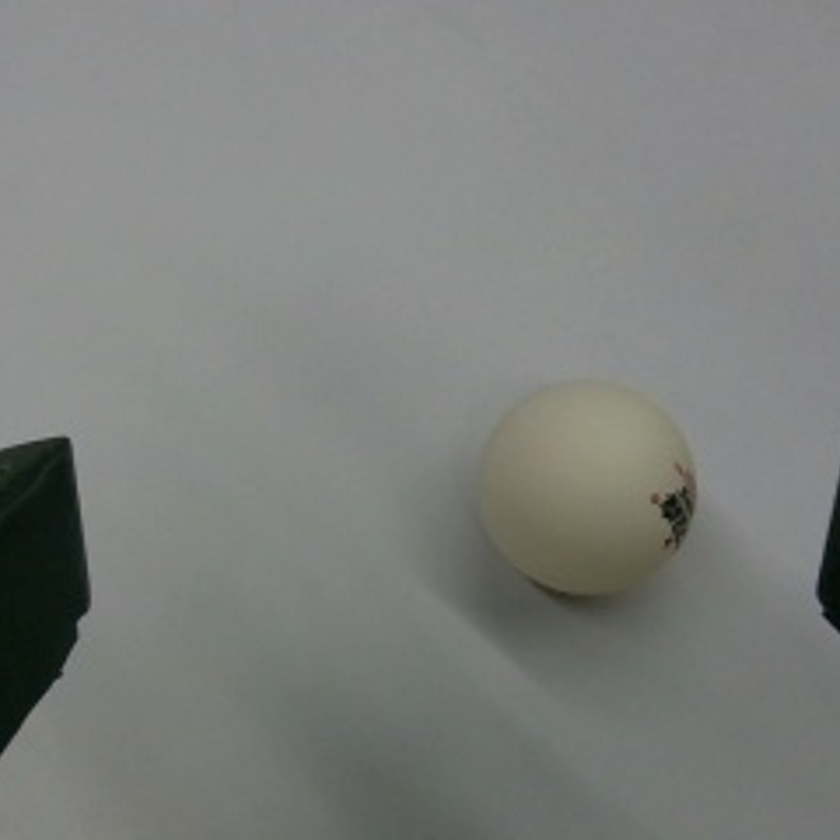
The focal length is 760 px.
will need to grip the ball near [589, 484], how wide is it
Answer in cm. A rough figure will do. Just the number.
4
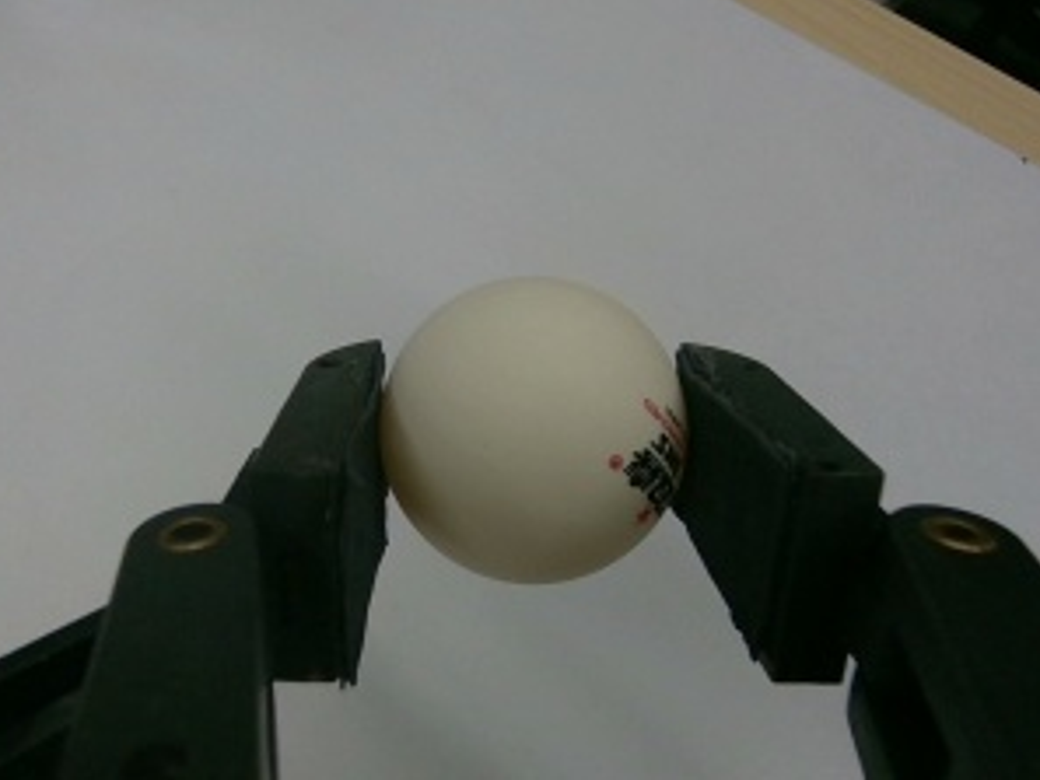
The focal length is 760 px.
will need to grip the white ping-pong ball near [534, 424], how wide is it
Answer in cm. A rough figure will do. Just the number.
4
